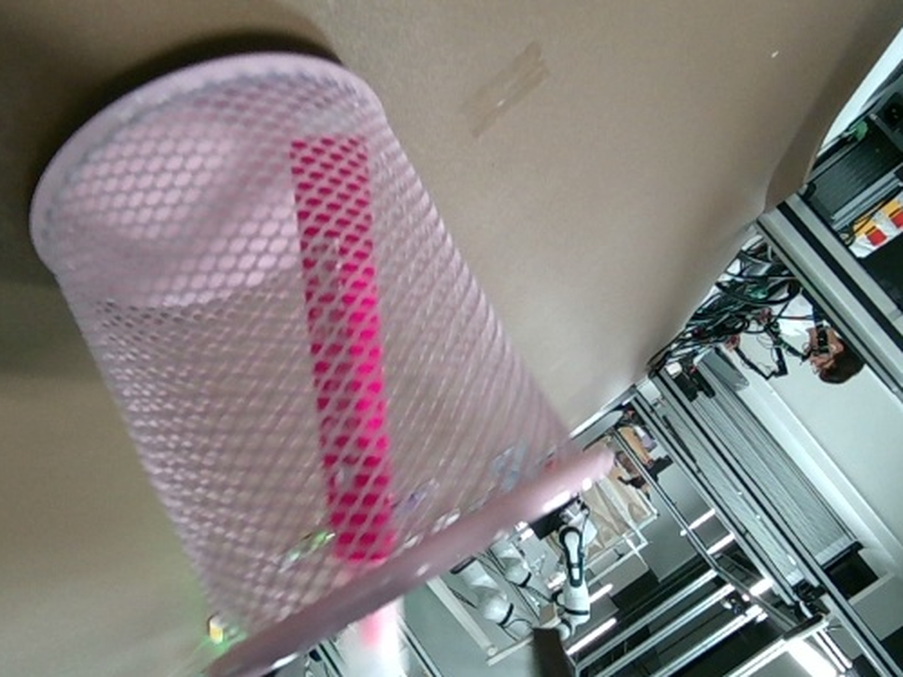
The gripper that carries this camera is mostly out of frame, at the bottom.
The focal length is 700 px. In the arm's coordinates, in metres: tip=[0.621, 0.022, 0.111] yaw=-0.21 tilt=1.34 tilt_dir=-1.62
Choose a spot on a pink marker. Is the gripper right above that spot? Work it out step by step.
Pink marker: at (332, 163)
Where the gripper would land: (154, 285)
Offset right in the picture ≈ 0.048 m
Offset up in the picture ≈ 0.048 m
Picture right, in the arm's axes = (cos(yaw), sin(yaw)) = (cos(-0.21), sin(-0.21)) = (0.978, -0.208)
Picture up, in the arm's axes = (-sin(yaw), cos(yaw)) = (0.208, 0.978)
Move = offset right * picture right + offset up * picture up = 0.048 * (0.978, -0.208) + 0.048 * (0.208, 0.978) = (0.057, 0.037) m
Target = tip + move = (0.621, 0.022) + (0.057, 0.037) = (0.678, 0.059) m
Distance to move = sqrt(0.057^2 + 0.037^2) = 0.068 m
Lined up (within 0.02 m)? 0.068 >= 0.02, so no
